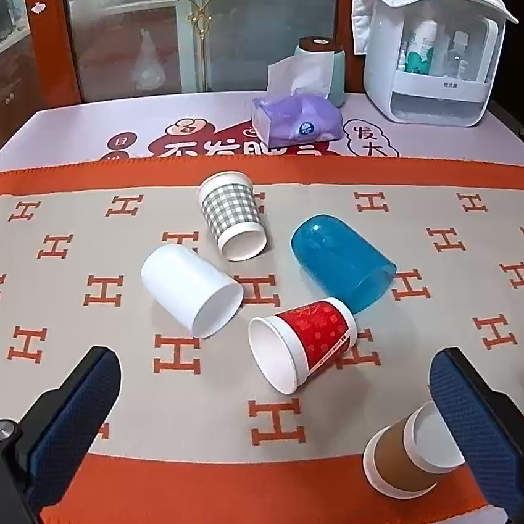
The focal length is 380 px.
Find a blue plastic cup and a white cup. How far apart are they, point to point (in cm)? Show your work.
Blue plastic cup: pixel (335, 257), depth ≈ 37.3 cm
White cup: pixel (184, 284), depth ≈ 34.3 cm
Difference in the image plane ≈ 14.5 cm
Depth difference = 37.3 - 34.3 = 3.0 cm
Distance = sqrt(difference in the image plane^2 + depth difference^2) = sqrt(14.5^2 + 3.0^2) = 14.8 cm
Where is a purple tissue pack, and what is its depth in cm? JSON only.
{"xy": [301, 117], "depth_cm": 59.9}
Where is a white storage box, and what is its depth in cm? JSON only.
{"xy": [390, 6], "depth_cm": 52.4}
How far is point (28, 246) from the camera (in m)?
0.44
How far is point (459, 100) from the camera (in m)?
0.65
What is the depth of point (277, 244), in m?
0.46
